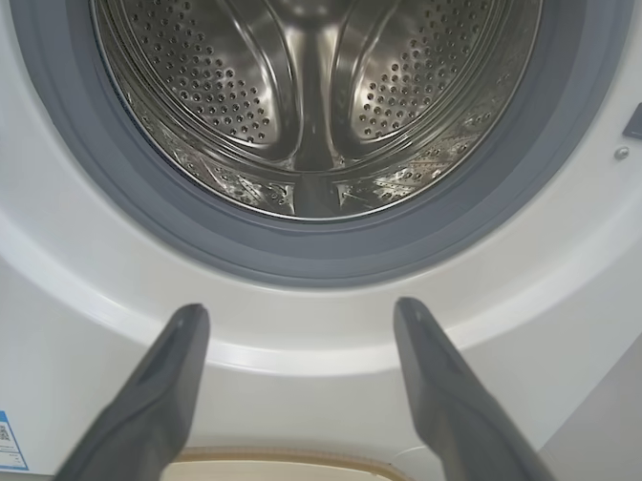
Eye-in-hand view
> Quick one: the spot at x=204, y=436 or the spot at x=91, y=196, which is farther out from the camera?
spot at x=204, y=436
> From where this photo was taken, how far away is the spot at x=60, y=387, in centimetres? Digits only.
33.0
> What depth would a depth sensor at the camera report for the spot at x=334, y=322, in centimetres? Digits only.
33.5
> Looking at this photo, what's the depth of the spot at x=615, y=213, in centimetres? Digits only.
29.2
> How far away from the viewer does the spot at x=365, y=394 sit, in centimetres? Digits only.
35.9
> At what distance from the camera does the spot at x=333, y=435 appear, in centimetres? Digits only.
39.0
